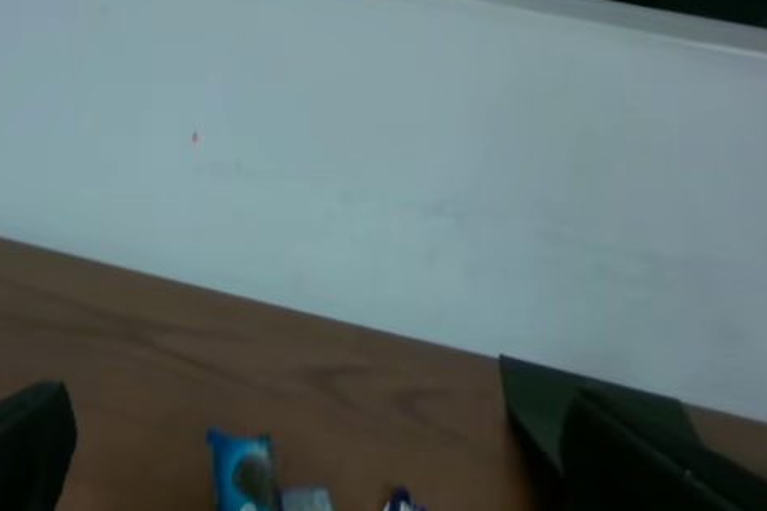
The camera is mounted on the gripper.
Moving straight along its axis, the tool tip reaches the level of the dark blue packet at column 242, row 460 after 19.5cm.
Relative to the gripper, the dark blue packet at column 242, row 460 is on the left.
